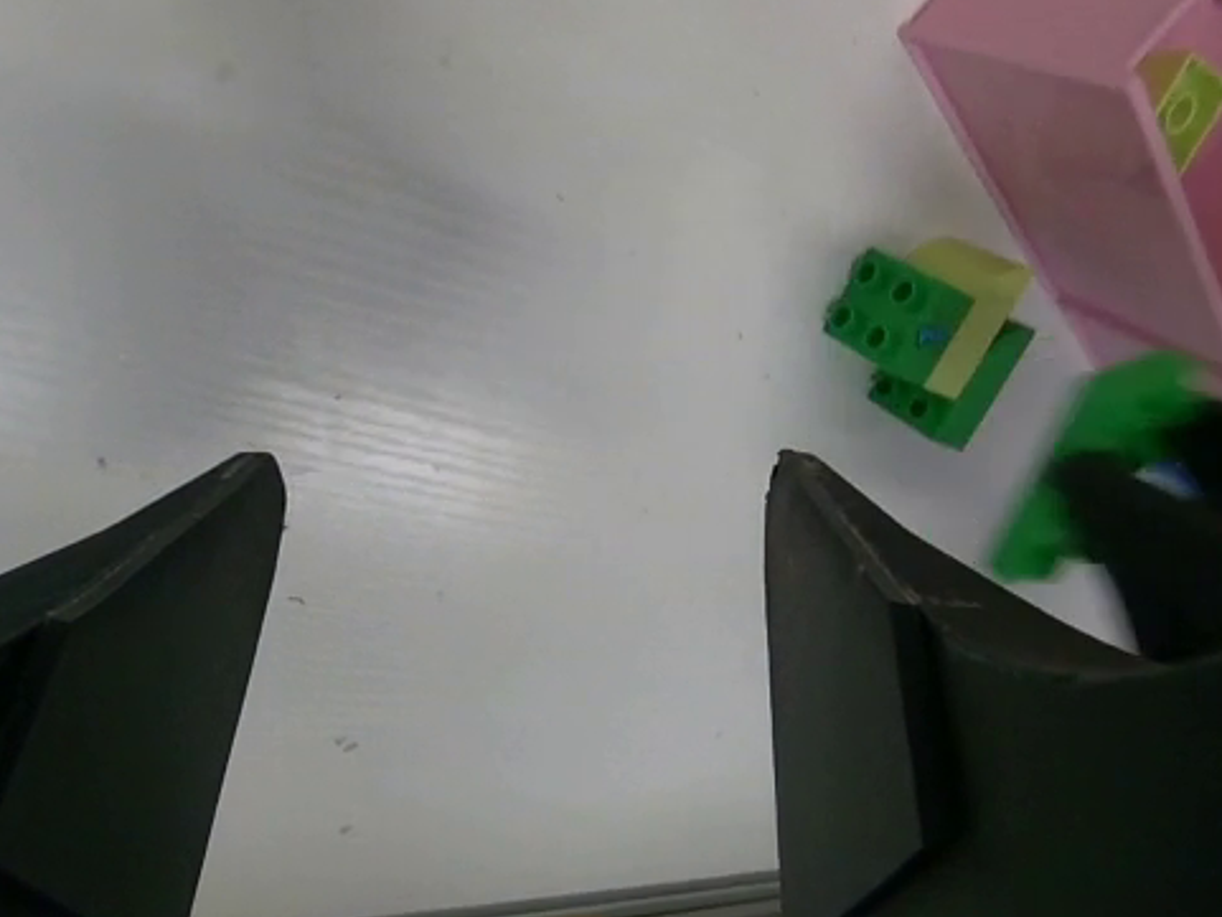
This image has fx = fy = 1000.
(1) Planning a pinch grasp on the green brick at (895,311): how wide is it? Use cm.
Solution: 3.6 cm
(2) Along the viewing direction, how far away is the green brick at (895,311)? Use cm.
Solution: 30.5 cm
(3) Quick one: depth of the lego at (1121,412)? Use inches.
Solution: 8.6 in
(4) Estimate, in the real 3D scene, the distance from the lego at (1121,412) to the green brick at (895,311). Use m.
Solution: 0.092 m
